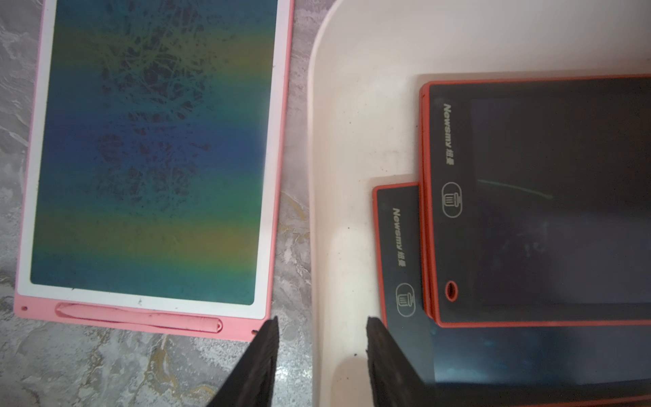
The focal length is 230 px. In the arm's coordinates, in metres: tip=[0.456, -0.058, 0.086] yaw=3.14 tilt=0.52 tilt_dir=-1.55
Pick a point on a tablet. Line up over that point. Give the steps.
Tablet: pixel (536, 171)
Going straight down, the gripper lands at: (324, 280)
Error right in the picture ≈ 0.135 m
Error up in the picture ≈ 0.067 m
Picture right, in the arm's axes = (cos(yaw), sin(yaw)) = (cos(3.14), sin(3.14)) = (-1.000, 0.002)
Picture up, in the arm's axes = (-sin(yaw), cos(yaw)) = (-0.002, -1.000)
Move = error right × picture right + error up × picture up = 0.135 × (-1.000, 0.002) + 0.067 × (-0.002, -1.000) = (-0.135, -0.067) m
Target = tip + move = (0.456, -0.058) + (-0.135, -0.067) = (0.321, -0.125) m
Distance to move = √((-0.135)² + (-0.067)²) = 0.151 m
Lined up before moving (within 0.02 m)? 0.151 ≥ 0.02, so no
